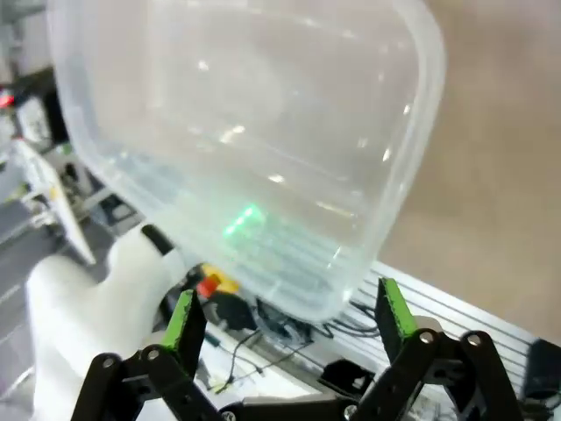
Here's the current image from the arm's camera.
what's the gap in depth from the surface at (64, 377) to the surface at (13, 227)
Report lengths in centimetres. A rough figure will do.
About 297 cm
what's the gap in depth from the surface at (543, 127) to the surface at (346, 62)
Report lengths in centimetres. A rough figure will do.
About 6 cm
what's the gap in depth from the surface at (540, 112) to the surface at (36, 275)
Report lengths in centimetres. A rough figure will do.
About 23 cm
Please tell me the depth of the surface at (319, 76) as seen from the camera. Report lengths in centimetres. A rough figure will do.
About 21 cm
